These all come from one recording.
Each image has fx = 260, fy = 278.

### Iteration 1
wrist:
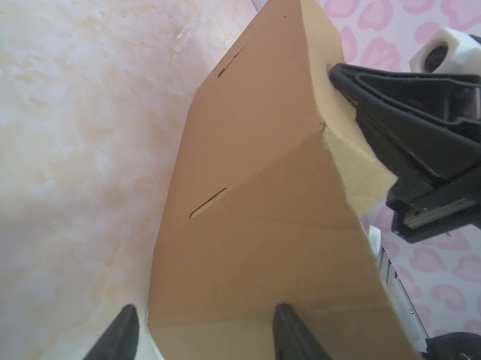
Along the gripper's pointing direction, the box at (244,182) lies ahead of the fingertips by 5.0 cm.

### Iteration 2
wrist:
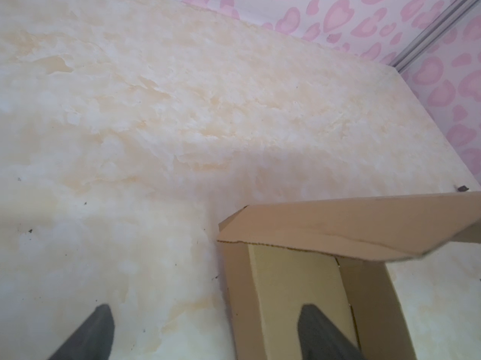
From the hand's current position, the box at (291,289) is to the right.
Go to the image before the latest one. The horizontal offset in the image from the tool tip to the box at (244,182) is 2.1 cm right.

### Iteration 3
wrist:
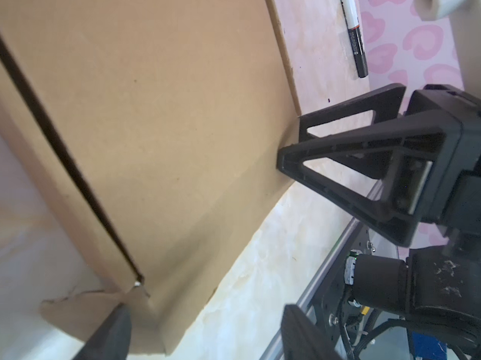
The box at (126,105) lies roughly 7.8 cm from the fingertips.
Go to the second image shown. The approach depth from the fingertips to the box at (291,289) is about 12.8 cm.

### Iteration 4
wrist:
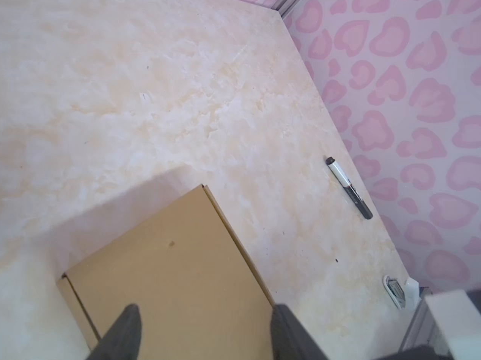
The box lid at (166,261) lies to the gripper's left.
